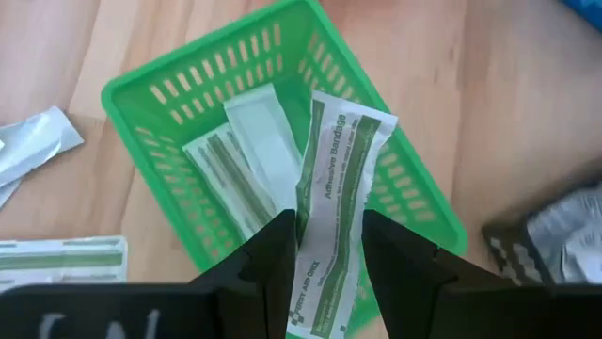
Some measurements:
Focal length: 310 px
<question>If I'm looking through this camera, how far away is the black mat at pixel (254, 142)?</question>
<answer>This image doesn't seem to have a black mat in it.</answer>
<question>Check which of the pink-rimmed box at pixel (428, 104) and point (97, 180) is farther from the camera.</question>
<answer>This image doesn't seem to have a pink-rimmed box in it.</answer>
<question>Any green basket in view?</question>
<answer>Yes.</answer>
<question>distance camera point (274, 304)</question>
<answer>That's 6.8 cm.</answer>
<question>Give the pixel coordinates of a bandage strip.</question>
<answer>(338, 189)</answer>
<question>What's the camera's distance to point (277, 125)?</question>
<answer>Around 18.9 cm.</answer>
